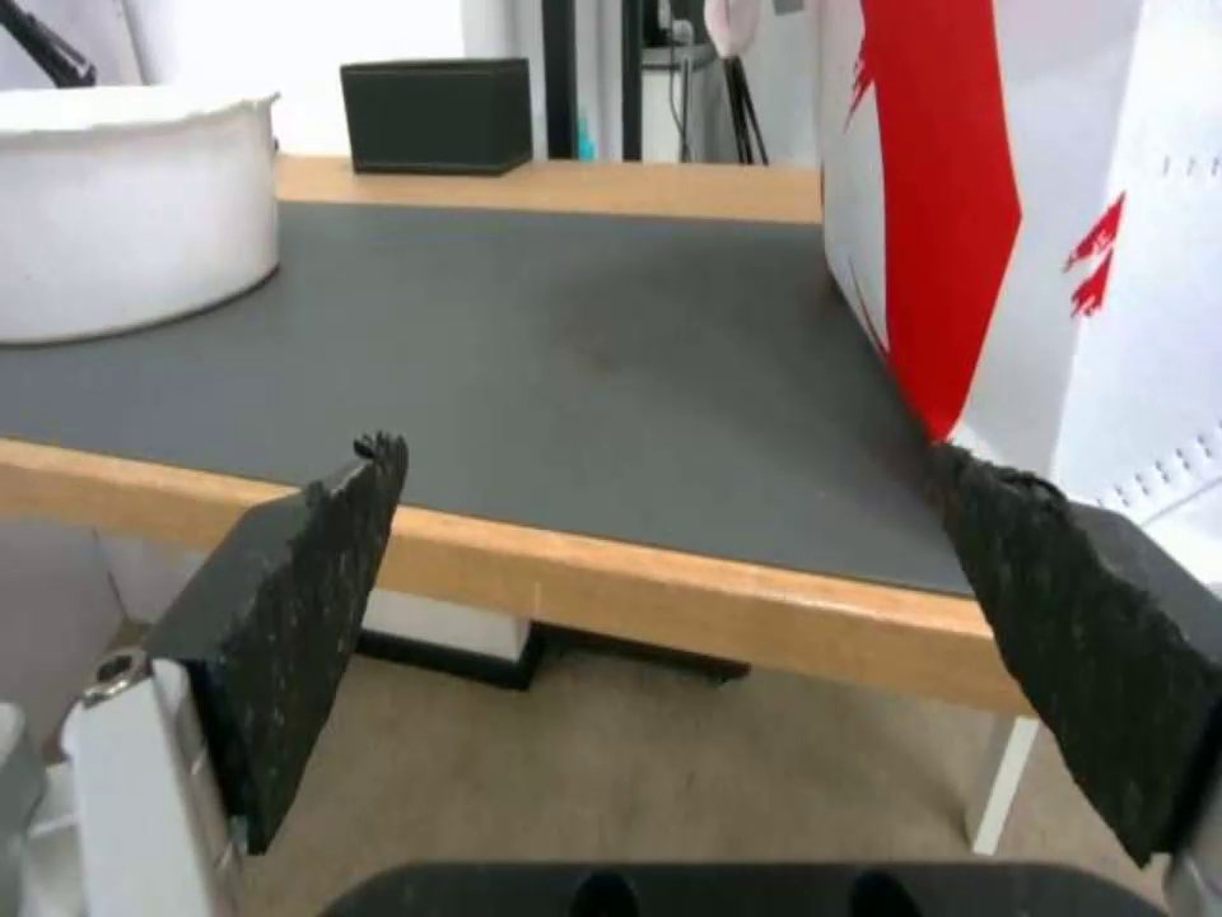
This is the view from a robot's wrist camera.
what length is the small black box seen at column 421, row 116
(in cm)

22.4cm

